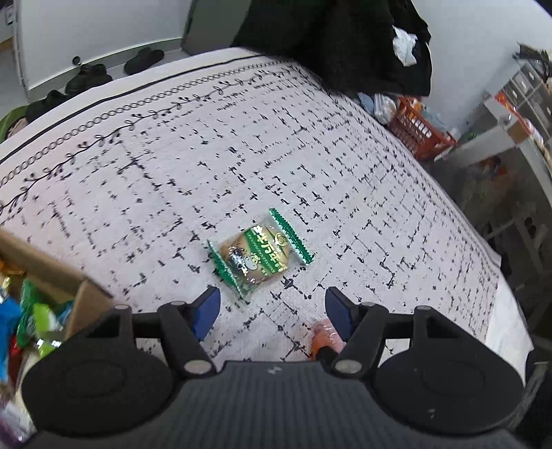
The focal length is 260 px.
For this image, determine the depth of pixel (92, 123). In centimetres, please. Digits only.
22.6
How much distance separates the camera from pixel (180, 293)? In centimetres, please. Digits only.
19.1
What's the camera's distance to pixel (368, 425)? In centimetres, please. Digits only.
3.9
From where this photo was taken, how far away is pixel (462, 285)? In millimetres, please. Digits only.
307
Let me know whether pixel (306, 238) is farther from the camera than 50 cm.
No.
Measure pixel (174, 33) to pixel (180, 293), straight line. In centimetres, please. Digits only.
148.5
